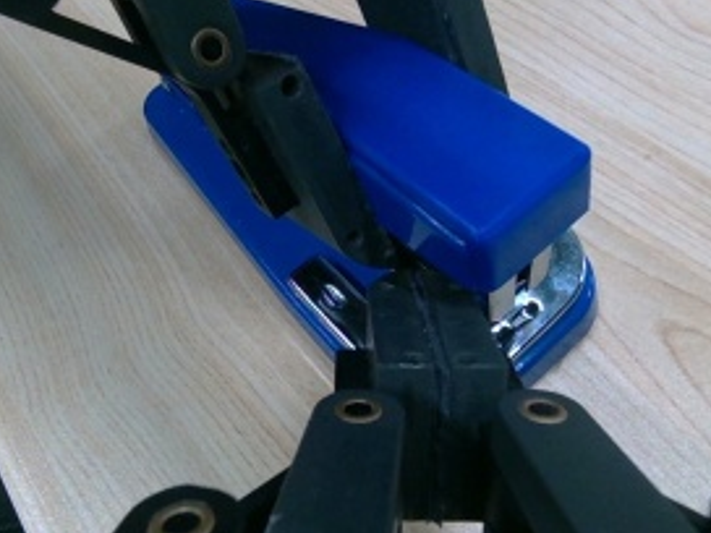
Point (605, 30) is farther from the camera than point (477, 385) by 11 centimeters.
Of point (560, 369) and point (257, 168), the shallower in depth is point (257, 168).
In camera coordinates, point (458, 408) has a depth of 7 centimeters.
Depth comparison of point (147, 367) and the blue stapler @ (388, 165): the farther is point (147, 367).
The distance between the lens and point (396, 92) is 9 centimeters.
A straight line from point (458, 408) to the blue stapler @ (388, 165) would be 4 centimeters long.
